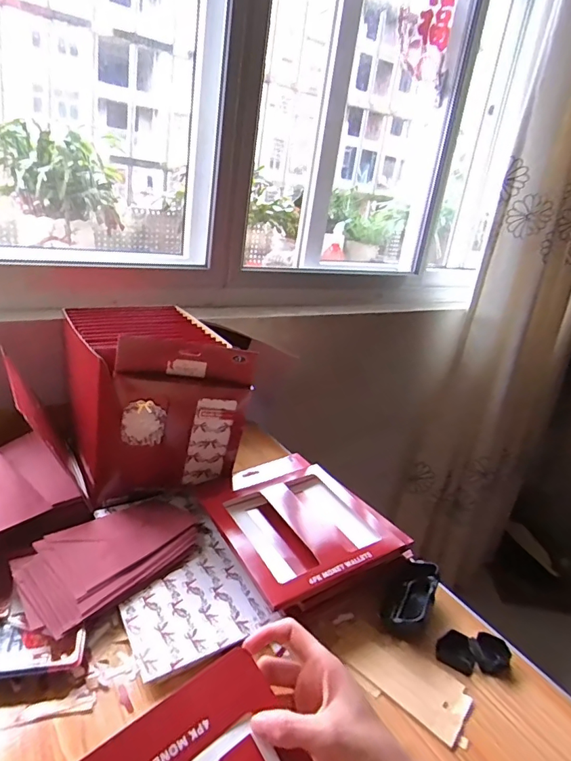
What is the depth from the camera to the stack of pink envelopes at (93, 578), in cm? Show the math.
Edges: (25, 619), (191, 515)
Actual size across the view ≈ 24.2 cm
Size in pixels = √((191 - 25)² + (619 - 515)²) = 196 px
Focal length ≈ 460 px
Distance from the camera = focal length · actual size / size in pixels = 460 · 24.2 / 196 = 56.8 cm
